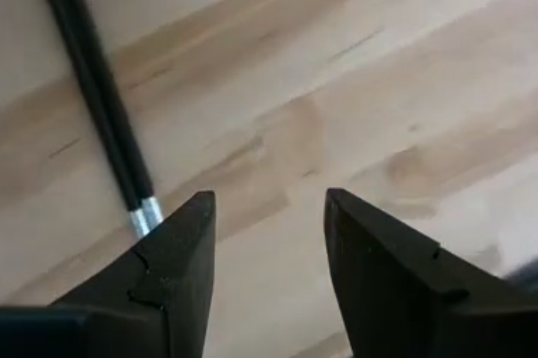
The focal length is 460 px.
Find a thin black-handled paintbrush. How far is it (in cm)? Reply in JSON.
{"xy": [88, 69], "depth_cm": 15.8}
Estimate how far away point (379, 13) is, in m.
0.175
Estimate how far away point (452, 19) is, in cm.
18.2
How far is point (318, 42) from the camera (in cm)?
17.4
